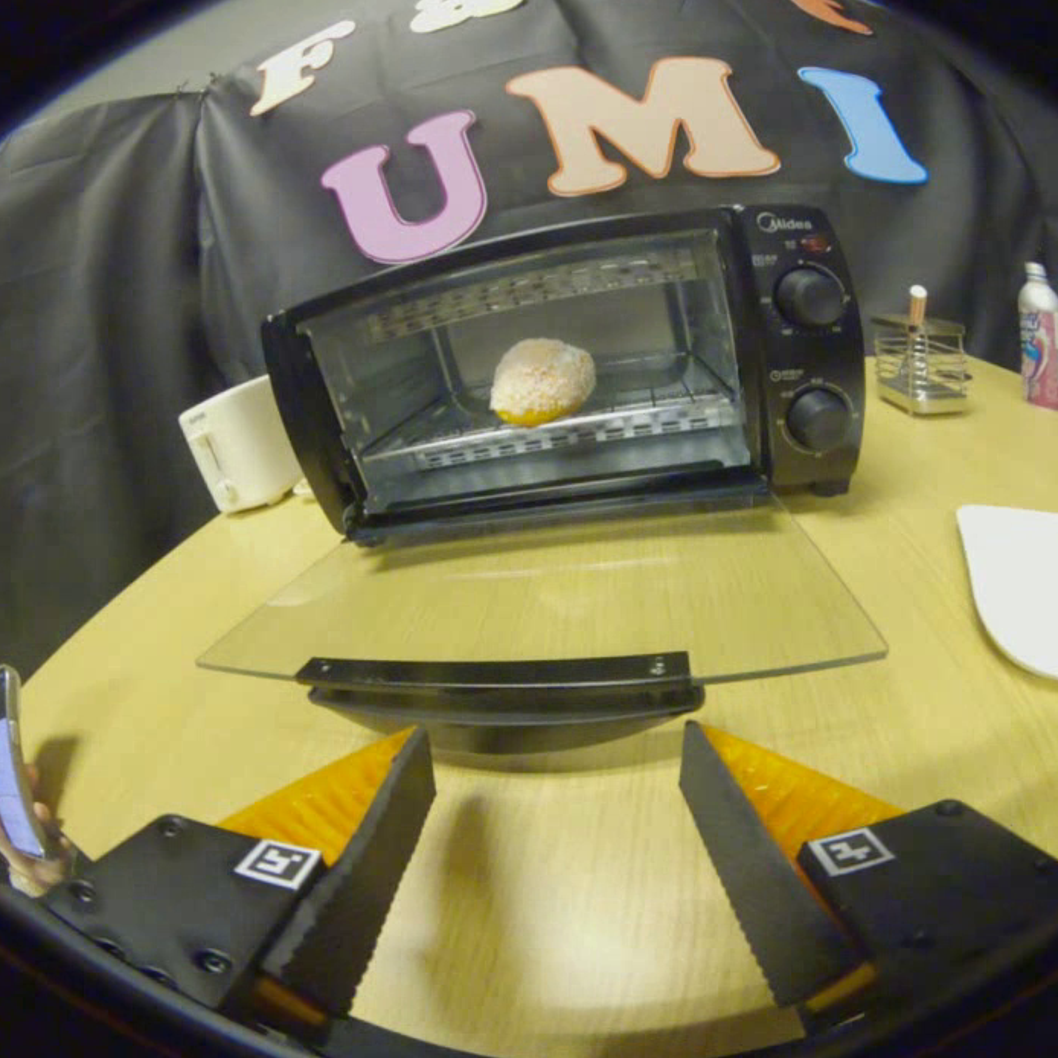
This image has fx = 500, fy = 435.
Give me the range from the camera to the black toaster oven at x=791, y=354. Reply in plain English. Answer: It's roughly 222 millimeters from the lens.
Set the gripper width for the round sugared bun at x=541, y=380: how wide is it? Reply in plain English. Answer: Around 59 millimeters, I'd say.
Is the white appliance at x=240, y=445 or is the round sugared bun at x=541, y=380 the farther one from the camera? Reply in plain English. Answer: It's the white appliance.
